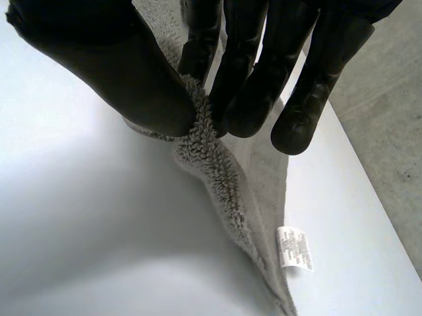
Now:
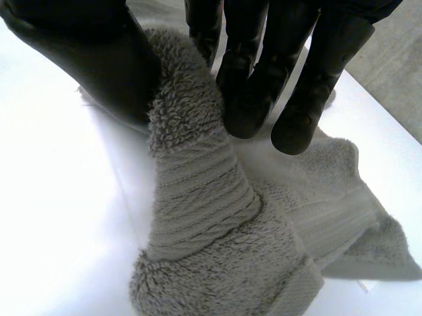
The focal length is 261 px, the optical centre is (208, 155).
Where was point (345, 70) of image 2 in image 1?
[328, 101]
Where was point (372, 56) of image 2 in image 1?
[350, 96]
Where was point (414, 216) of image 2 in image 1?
[350, 210]
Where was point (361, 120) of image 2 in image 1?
[331, 139]
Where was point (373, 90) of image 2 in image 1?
[344, 122]
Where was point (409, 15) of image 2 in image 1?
[382, 76]
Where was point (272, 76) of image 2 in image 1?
on the gripper
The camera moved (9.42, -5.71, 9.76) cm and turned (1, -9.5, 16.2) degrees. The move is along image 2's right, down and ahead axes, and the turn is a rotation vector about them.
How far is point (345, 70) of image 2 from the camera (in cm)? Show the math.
In image 1: (328, 101)
Lens distortion: small
Without the rotation = (328, 101) rotated by (-1, 9.5, -16.2) degrees = (362, 61)
Shift in x = 362 - 345 = 17 px
Pixels from centre = 362 - 208 = 154 px
Depth = (focal length * move right - pixels from centre * move ahead) / shift = (261 * 9.42 - 154 * 9.76) / 17 = (2458.62 - 1503.04) / 17 = 955.58 / 17 = 56.2 cm
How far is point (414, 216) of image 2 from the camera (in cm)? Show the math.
In image 1: (350, 210)
Lens distortion: small
Without the rotation = (350, 210) rotated by (-1, 9.5, -16.2) degrees = (424, 168)
Shift in y = 168 - 216 = -48 px
Pixels from centre = 168 - 155 = 13 px
Depth = (focal length * move down - pixels from centre * move ahead) / shift = (261 * (-5.71) - 13 * 9.76) / (-48) = (-1490.31 - 126.88) / (-48) = -1617.19 / (-48) = 33.7 cm
